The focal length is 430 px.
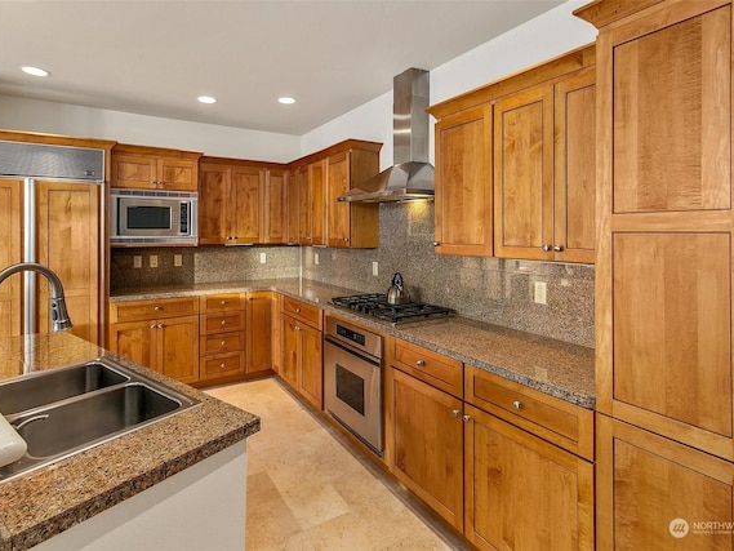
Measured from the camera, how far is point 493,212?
2.20 meters

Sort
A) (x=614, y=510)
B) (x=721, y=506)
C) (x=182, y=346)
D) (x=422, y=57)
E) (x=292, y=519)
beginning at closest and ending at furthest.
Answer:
(x=721, y=506) < (x=614, y=510) < (x=292, y=519) < (x=422, y=57) < (x=182, y=346)

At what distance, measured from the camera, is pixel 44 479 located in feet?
2.86

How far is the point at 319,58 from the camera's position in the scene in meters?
2.81

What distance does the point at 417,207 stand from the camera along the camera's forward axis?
3187mm

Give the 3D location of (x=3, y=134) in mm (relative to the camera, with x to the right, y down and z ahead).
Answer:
(-2624, -1013, 3039)

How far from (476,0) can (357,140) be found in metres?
1.62

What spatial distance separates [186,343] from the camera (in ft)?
12.8

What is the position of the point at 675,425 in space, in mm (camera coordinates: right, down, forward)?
(886, 431, 1281)

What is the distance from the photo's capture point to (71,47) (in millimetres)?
2603

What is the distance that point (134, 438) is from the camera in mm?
1076

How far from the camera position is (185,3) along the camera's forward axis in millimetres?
2132

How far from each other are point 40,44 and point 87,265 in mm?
1564

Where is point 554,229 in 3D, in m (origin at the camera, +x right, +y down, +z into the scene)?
(0.81, -0.20, 1.92)

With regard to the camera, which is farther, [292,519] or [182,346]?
[182,346]

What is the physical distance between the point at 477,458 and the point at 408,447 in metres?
0.54

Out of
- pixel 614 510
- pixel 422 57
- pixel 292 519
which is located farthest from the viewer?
pixel 422 57

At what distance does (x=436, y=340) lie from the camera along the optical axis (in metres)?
2.19

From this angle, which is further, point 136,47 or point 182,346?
point 182,346

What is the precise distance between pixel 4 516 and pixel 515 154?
7.03ft

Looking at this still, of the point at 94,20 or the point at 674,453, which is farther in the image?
the point at 94,20

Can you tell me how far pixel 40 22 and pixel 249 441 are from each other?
2.82 metres

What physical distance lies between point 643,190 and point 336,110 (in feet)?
10.3
